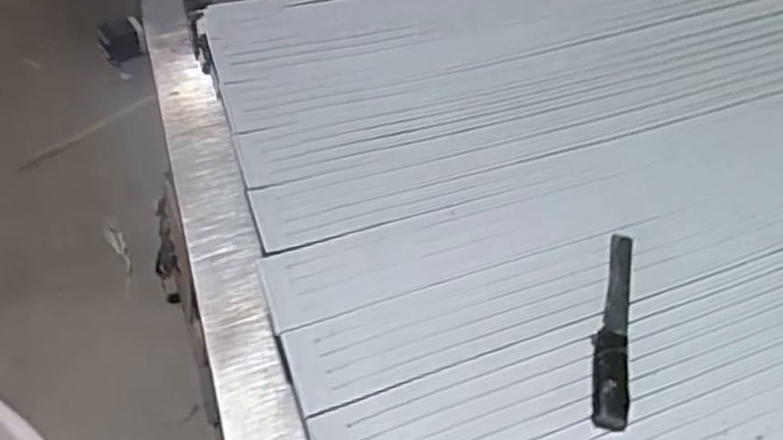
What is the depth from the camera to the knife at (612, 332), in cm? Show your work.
Edge pixels: (613, 234), (609, 431)
Actual size parallel to the image plane ≈ 17.9 cm
Apparent size = √((613 − 609)² + (431 − 234)²) = 197 px
Focal length ≈ 720 px
Distance = focal length × actual size ÷ apparent size = 720 × 17.9 ÷ 197 = 65.4 cm
